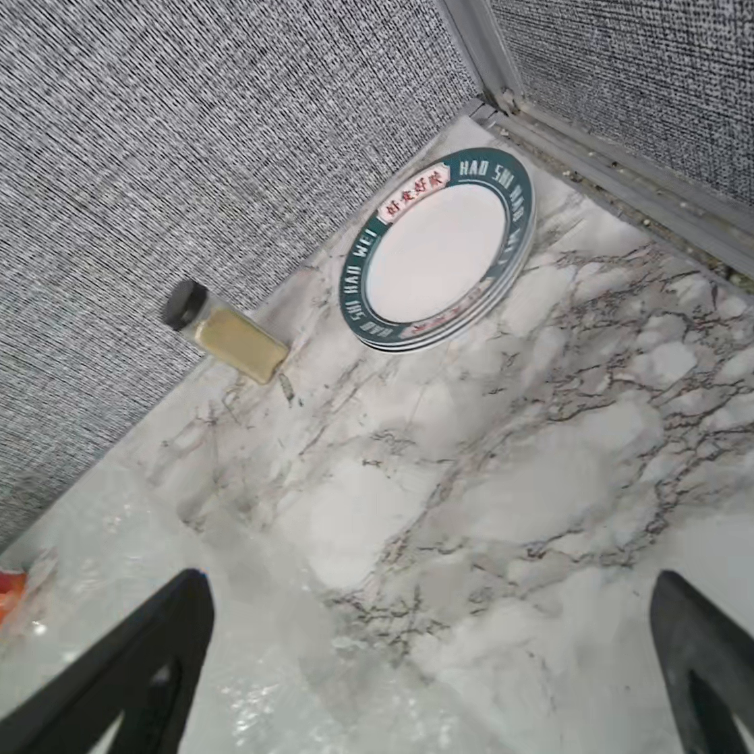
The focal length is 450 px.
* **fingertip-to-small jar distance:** 35.6 cm
